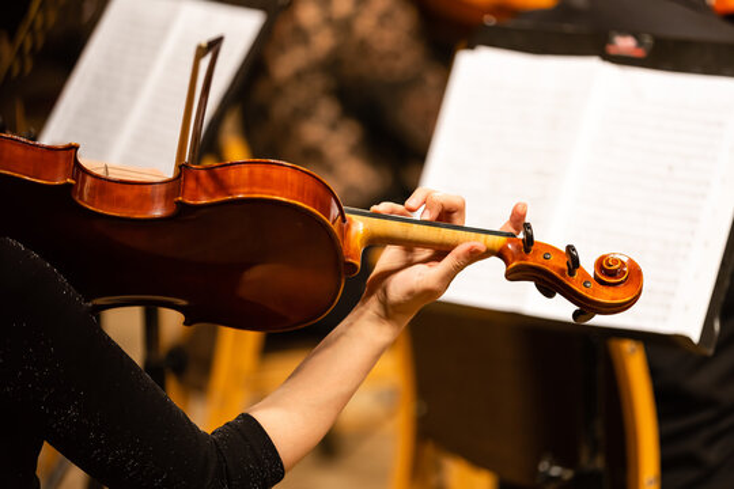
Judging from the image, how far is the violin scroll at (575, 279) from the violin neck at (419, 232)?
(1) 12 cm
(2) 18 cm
1
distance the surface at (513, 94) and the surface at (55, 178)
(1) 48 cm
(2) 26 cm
1
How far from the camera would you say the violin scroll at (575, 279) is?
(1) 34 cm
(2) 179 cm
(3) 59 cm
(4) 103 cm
4
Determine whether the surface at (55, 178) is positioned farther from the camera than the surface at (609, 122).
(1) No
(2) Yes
1
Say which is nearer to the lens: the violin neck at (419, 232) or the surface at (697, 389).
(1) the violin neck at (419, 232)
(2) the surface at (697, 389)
1
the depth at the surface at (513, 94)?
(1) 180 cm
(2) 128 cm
2
